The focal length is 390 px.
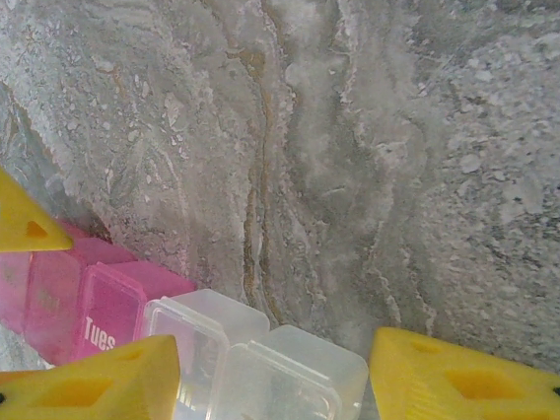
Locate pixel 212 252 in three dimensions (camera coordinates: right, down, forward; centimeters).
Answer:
(-2.1, 1.3, 12.1)

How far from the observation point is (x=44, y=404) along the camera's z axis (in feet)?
0.21

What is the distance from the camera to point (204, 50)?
12.1cm

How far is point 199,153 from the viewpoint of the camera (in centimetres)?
12.3

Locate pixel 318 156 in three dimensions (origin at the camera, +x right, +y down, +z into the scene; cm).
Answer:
(1.0, -1.4, 10.2)

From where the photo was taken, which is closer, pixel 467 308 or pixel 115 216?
pixel 467 308

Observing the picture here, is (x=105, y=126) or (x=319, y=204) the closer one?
(x=319, y=204)

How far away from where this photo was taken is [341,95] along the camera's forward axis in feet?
0.33

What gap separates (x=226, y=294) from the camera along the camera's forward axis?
0.388 feet

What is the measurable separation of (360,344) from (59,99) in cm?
15.4

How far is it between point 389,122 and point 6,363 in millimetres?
210

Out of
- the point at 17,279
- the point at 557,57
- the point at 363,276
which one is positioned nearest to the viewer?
the point at 557,57

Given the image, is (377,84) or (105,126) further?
(105,126)

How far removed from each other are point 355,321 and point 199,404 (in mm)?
43

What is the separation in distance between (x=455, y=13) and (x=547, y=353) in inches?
2.94

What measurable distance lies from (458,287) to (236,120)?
75mm

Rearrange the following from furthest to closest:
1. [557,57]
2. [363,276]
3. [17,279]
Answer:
[17,279]
[363,276]
[557,57]

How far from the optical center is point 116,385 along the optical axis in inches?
2.63

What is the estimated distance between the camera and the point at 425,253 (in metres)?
0.09

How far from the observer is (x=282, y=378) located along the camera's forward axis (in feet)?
0.27

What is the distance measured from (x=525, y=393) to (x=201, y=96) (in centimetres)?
11.0

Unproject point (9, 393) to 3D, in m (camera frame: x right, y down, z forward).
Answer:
(-0.046, 0.031, 0.064)

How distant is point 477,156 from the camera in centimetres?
8.4
